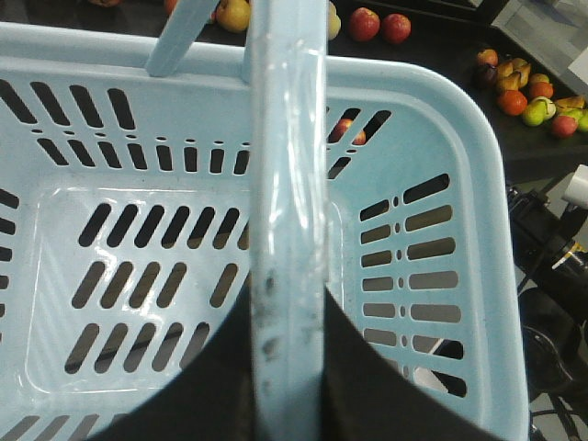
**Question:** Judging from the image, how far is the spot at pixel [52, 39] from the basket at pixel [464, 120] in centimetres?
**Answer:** 18.5 cm.

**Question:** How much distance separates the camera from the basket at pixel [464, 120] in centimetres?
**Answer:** 21.6 cm.

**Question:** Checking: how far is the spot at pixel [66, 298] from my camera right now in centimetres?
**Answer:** 30.0 cm.

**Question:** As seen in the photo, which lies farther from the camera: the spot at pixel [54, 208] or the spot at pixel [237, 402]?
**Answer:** The spot at pixel [54, 208].

